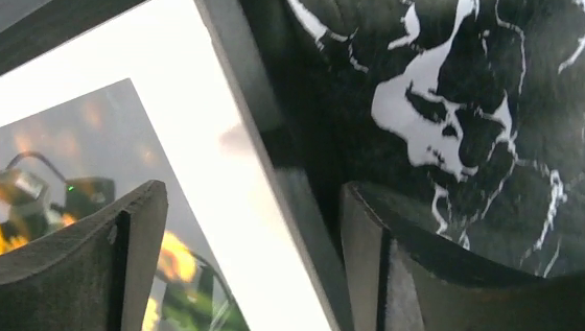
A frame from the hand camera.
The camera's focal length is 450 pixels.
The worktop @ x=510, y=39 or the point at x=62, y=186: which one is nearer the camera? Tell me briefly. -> Closer: the worktop @ x=510, y=39
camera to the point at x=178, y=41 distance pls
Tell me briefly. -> About 16.1 centimetres.
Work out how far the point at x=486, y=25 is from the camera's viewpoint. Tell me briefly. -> It's about 12.3 centimetres away.
